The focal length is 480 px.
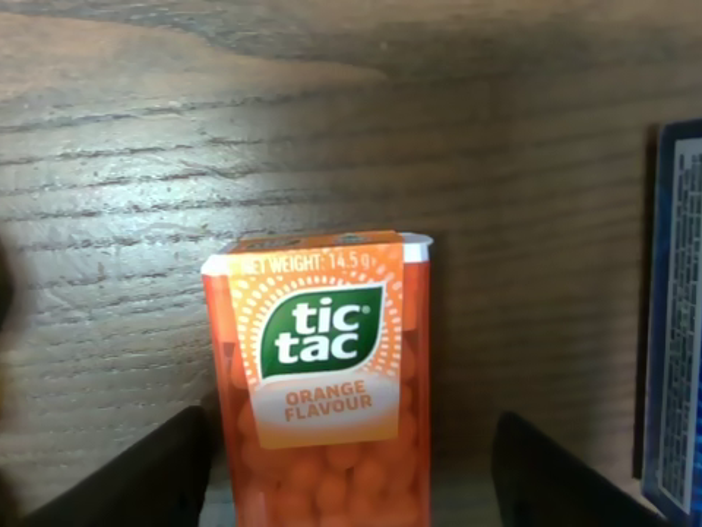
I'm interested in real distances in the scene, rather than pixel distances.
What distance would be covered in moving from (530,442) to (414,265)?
35 mm

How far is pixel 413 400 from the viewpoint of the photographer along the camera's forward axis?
8.2cm

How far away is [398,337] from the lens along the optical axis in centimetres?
7.9

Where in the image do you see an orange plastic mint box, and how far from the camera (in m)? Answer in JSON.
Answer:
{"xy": [321, 352], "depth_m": 0.078}

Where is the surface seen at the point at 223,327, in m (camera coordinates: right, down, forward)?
(-0.021, 0.010, 0.077)

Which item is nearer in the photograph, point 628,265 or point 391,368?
point 391,368

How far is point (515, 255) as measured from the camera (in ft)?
0.327

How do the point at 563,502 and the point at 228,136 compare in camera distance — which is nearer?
the point at 563,502

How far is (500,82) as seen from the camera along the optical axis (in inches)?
3.69

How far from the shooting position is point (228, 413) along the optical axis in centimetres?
8.0

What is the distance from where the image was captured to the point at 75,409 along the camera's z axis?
0.319 ft

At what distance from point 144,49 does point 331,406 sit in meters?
0.073

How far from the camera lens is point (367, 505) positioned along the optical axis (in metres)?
0.084

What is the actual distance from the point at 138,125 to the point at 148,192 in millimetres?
13

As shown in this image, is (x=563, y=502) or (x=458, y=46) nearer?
(x=563, y=502)

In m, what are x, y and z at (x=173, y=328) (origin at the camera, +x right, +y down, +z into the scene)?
(-0.036, 0.013, 0.096)

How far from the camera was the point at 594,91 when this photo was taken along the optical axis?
9.6 centimetres
